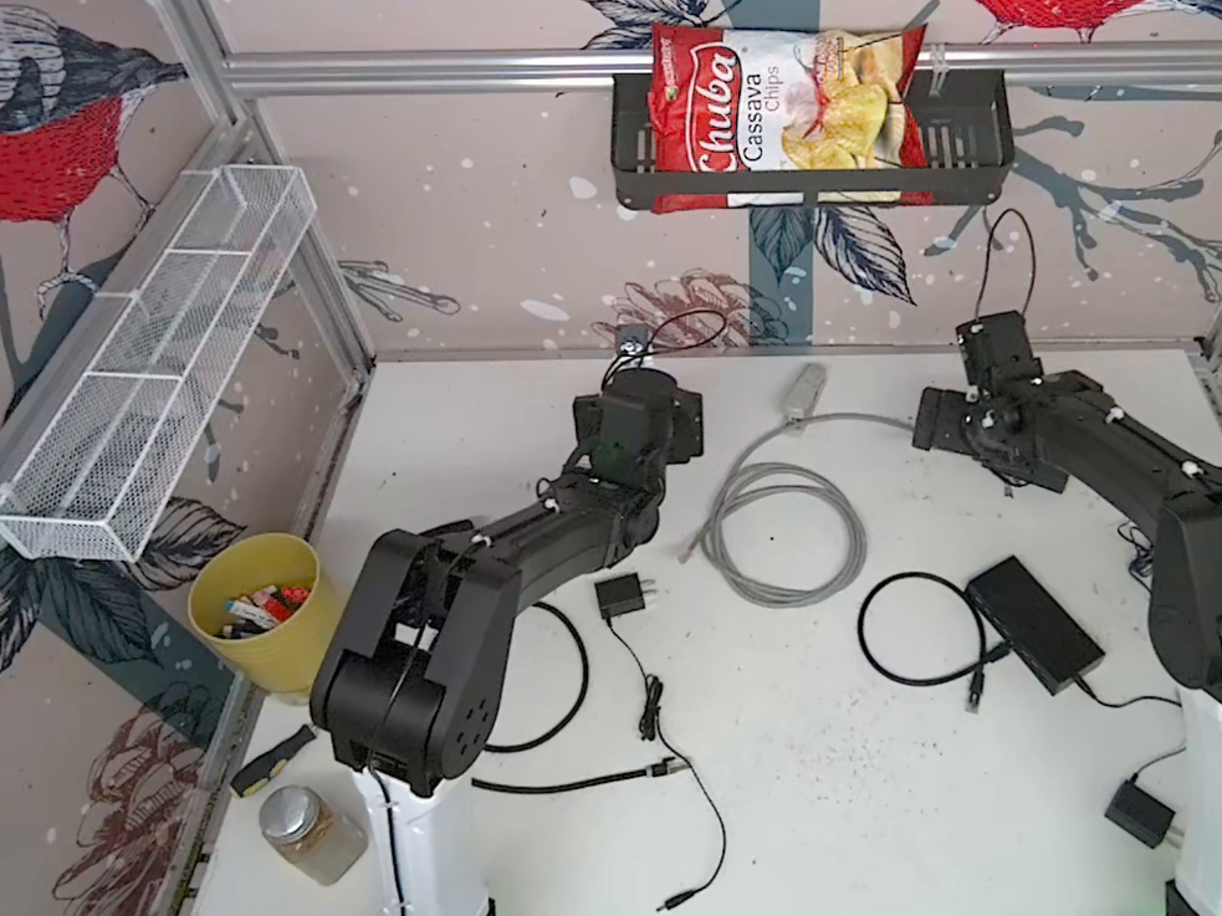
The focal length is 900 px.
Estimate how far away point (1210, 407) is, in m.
1.190
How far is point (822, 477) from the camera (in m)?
1.089
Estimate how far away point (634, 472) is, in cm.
77.2
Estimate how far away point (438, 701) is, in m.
0.511
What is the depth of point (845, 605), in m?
0.986
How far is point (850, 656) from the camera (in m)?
0.949
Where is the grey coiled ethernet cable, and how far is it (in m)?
(736, 481), 1.083 m
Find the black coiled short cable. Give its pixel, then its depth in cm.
(975, 676), 93.0 cm
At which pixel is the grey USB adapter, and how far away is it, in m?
(804, 394), 1.149 m
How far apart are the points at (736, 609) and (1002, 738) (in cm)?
30.2
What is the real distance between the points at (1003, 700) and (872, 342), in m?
0.538
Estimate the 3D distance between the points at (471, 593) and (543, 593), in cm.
11.2
